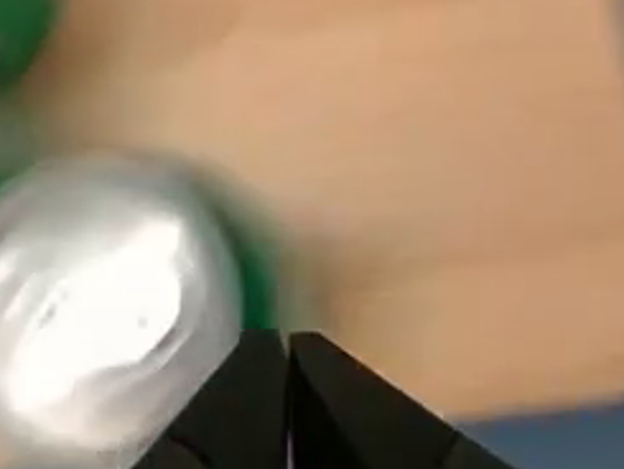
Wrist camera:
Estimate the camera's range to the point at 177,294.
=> The depth is 5.0 inches.
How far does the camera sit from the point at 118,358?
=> Close to 5.0 inches.
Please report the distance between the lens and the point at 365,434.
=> That's 3.0 inches.
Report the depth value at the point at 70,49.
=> 10.4 inches, roughly.
